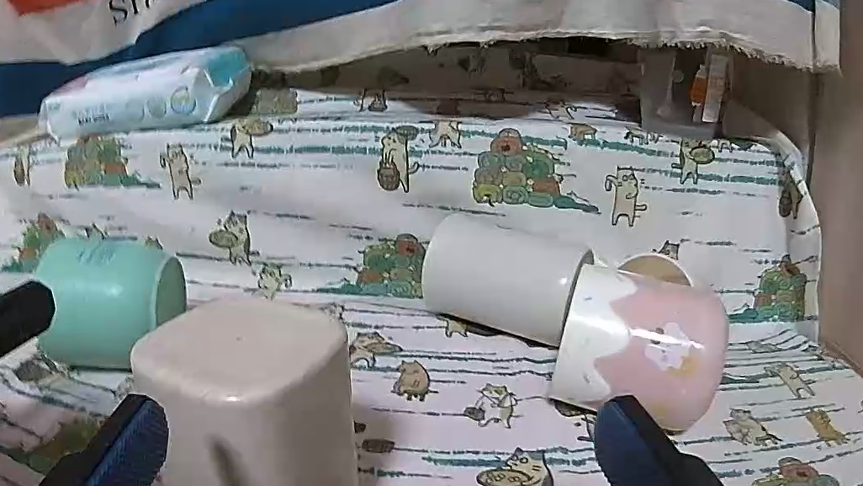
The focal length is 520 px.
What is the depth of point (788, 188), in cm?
38.7
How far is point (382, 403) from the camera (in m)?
0.30
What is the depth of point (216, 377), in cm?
14.5
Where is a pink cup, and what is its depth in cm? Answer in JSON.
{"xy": [650, 340], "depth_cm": 23.9}
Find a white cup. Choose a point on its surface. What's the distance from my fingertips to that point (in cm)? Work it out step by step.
Where the fingertips would meet: pixel (386, 392), depth ≈ 12.9 cm
White cup: pixel (491, 275), depth ≈ 36.0 cm
Ahead = object depth - fingertip depth = 36.0 - 12.9 = 23.1 cm
Right of the fingertips ≈ 7.6 cm
Down from the fingertips ≈ -1.8 cm
Total distance = √(ahead² + right² + down²) = √(23.1² + 7.6² + (-1.8)²) = 24.4 cm
